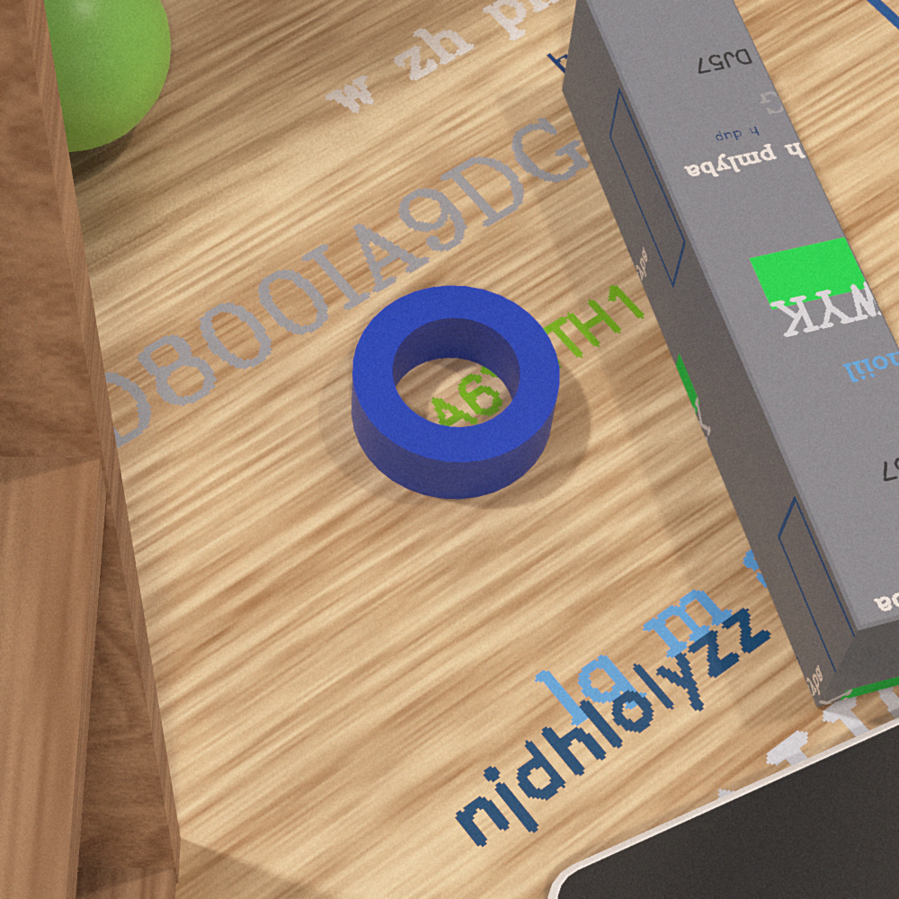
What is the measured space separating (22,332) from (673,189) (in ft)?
0.903

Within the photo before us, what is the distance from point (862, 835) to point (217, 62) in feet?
0.911

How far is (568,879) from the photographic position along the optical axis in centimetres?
46.9

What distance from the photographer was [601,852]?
47.4 cm

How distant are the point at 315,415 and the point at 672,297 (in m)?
0.096

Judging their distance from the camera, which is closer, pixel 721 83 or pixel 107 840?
pixel 107 840

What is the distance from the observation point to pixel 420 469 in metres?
0.515

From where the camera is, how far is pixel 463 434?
51.2cm

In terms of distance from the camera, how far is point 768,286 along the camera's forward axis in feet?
1.664

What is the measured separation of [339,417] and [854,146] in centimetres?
17.0

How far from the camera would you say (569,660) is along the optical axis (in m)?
0.505

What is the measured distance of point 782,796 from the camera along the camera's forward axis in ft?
1.580

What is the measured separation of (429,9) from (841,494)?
209 mm

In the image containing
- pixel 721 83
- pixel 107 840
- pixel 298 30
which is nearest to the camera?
pixel 107 840

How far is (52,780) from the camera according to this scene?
27.8cm

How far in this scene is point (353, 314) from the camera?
1.806 feet

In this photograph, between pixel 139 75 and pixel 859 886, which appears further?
pixel 139 75

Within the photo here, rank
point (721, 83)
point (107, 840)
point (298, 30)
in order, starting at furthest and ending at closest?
point (298, 30) > point (721, 83) > point (107, 840)

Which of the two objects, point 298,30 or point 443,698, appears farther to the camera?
point 298,30

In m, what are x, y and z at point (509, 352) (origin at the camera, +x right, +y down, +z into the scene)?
(0.015, -0.024, 0.529)

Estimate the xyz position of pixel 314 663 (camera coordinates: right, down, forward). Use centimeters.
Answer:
(-3.2, 5.1, 50.0)

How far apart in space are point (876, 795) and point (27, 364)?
0.271 metres

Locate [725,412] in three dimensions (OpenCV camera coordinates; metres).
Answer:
(0.068, -0.009, 0.517)
